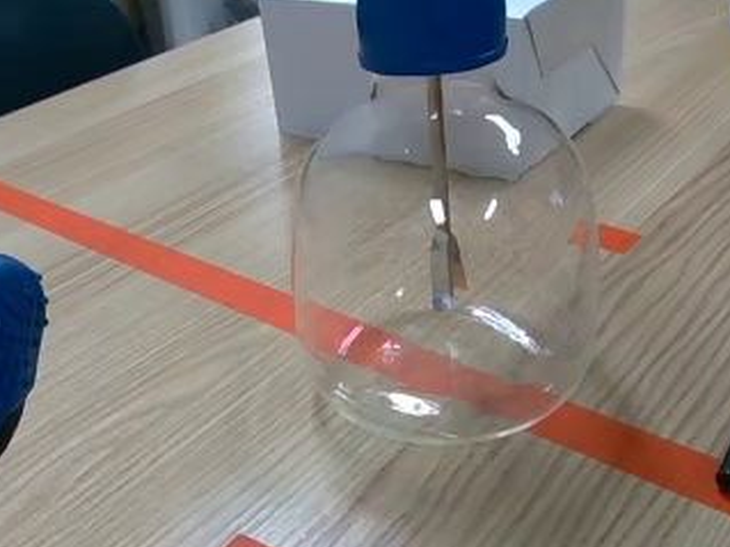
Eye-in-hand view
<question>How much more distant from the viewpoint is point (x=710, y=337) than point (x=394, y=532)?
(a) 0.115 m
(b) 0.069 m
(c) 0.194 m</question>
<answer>(b)</answer>
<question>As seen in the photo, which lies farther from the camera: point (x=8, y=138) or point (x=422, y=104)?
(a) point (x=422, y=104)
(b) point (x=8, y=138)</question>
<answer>(b)</answer>
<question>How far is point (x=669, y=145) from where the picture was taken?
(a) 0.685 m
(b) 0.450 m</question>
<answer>(b)</answer>
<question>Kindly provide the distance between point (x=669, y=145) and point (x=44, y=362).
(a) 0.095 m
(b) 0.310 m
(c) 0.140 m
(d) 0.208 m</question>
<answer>(b)</answer>
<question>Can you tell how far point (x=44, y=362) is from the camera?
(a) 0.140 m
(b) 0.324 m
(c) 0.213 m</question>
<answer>(b)</answer>
